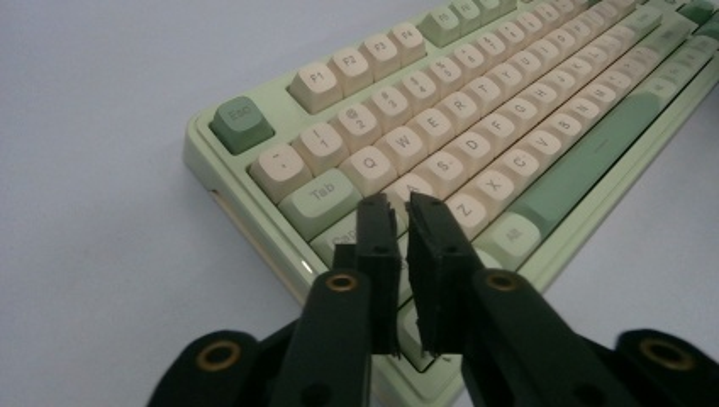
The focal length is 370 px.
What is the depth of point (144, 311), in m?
0.135
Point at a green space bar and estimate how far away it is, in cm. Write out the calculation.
Position in the image: (553, 195)
Endpoints: (575, 146), (602, 174)
Apparent span = √((602 − 575)² + (174 − 146)²) = 39 px
Physical span ≈ 1.7 cm
Depth = focal length × physical span ÷ apparent span = 370 × 1.7 ÷ 39 = 16.1 cm
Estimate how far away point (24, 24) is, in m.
0.216
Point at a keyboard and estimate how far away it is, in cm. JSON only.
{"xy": [506, 105], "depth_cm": 17.4}
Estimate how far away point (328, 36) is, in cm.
23.8
